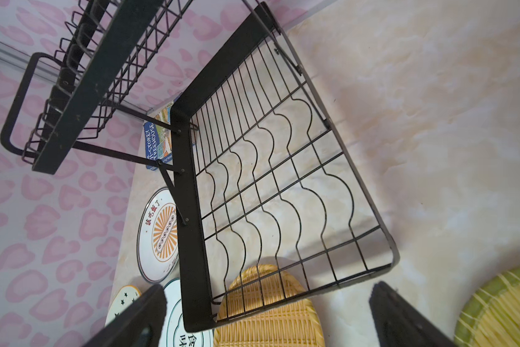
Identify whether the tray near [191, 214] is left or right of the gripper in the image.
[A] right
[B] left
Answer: [B] left
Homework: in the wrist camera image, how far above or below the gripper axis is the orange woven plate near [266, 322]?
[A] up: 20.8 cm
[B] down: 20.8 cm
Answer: [B] down: 20.8 cm
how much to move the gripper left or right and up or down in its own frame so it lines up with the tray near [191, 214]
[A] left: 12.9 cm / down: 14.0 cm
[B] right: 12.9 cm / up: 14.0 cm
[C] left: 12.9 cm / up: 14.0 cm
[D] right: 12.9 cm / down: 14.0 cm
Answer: [A] left: 12.9 cm / down: 14.0 cm
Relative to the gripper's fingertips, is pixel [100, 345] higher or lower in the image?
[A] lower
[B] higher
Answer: [A] lower
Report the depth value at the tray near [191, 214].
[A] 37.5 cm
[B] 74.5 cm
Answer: [A] 37.5 cm
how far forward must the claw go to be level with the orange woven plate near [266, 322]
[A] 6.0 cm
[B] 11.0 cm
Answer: [B] 11.0 cm
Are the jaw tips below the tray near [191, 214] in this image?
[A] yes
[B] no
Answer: [A] yes
